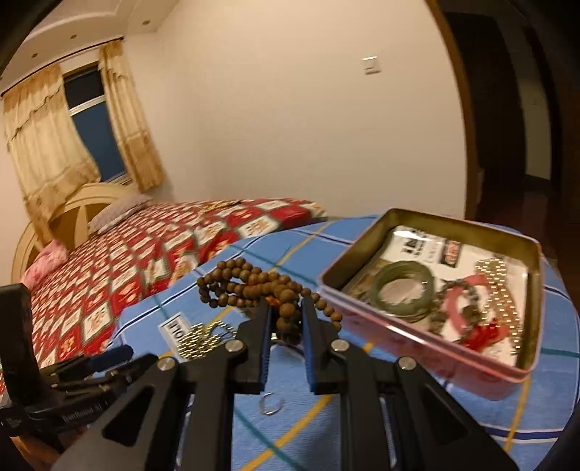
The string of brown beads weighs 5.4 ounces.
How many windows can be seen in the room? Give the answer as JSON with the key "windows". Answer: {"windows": 1}
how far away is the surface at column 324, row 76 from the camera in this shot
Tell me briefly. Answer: Roughly 97.3 centimetres from the viewpoint.
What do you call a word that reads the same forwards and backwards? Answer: A palindrome
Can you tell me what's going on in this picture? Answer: A black gripper is holding a string of brown beads above a blue striped cloth, next to an open container of bangles and other jewellery, with a bed and a curtained window behind.
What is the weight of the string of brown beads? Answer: The string of brown beads weighs 5.4 ounces.
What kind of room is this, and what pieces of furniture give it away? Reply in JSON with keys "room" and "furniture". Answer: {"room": "bedroom", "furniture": ["bed"]}
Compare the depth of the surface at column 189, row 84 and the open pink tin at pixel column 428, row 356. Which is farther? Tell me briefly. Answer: The surface at column 189, row 84 is further away.
